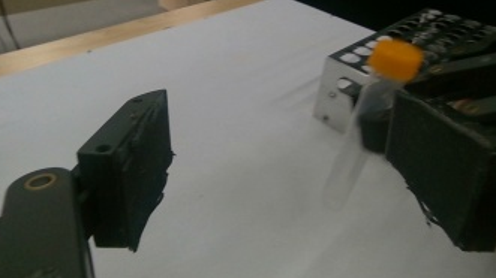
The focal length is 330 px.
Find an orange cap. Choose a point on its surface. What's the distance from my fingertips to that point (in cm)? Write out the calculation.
Where the fingertips would meet: pixel (274, 111), depth ≈ 11.2 cm
Orange cap: pixel (394, 60), depth ≈ 14.0 cm
Forward = object depth - fingertip depth = 14.0 - 11.2 = 2.8 cm
Right of the fingertips ≈ 5.4 cm
Down from the fingertips ≈ -2.2 cm
Distance = sqrt(forward^2 + right^2 + down^2) = sqrt(2.8^2 + 5.4^2 + (-2.2)^2) = 6.5 cm
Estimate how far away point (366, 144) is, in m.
0.161
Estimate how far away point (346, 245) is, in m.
0.237
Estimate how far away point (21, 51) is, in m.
0.461
